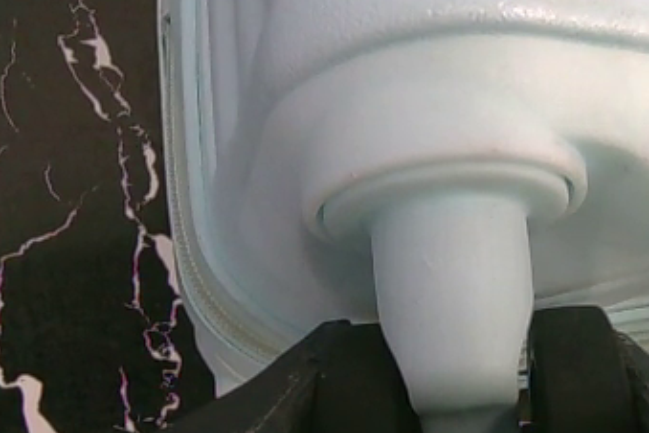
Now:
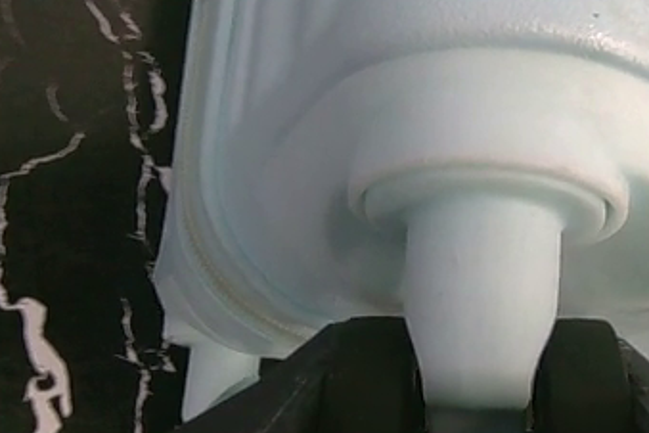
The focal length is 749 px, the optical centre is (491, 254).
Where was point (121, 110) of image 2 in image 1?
[116, 184]
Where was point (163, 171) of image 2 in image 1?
[157, 239]
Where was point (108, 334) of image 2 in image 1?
[105, 405]
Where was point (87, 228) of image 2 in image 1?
[82, 302]
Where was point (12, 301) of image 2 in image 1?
[10, 379]
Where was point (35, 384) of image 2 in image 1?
out of view
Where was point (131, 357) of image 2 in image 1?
[129, 427]
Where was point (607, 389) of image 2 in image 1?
on the gripper
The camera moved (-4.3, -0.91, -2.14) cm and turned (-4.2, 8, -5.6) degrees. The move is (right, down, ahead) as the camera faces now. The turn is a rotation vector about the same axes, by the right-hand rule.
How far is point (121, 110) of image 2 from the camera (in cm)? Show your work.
Same point in image 1: (116, 184)
Lens distortion: small
Without the rotation = (116, 184) rotated by (4.2, -8, 5.6) degrees = (-19, 74)
Shift in x = -19 − 121 = -140 px
Pixels from centre = -19 − 491 = -510 px
Depth = (focal length × move right − pixels from centre × move ahead) ÷ shift = (749 × (-4.3) − (-510) × (-2.14)) ÷ (-140) = (-3220.7 − 1091.4) ÷ (-140) = -4312.1 ÷ (-140) = 30.8 cm
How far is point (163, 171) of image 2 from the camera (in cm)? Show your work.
Same point in image 1: (157, 239)
Lens distortion: small
Without the rotation = (157, 239) rotated by (4.2, -8, 5.6) degrees = (26, 140)
Shift in x = 26 − 163 = -137 px
Pixels from centre = 26 − 491 = -465 px
Depth = (focal length × move right − pixels from centre × move ahead) ÷ shift = (749 × (-4.3) − (-465) × (-2.14)) ÷ (-137) = (-3220.7 − 995.1) ÷ (-137) = -4215.8 ÷ (-137) = 30.8 cm
